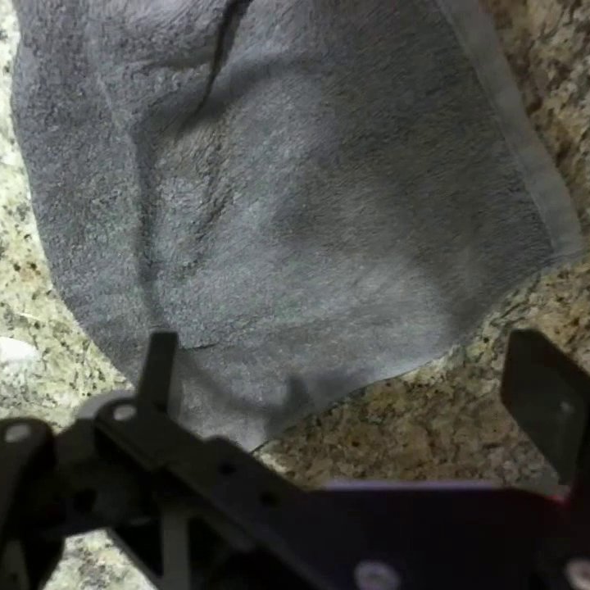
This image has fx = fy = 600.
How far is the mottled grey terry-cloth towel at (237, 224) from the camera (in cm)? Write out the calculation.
Actual size ~ 34.2 cm
Edge pixels: (38, 224), (577, 224)
Apparent size = 577 - 38 = 539 px
Distance = focal length * actual size / apparent size = 600 * 34.2 / 539 = 38.1 cm
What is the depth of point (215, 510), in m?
0.084
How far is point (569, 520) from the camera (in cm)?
7.8
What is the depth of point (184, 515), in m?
0.093
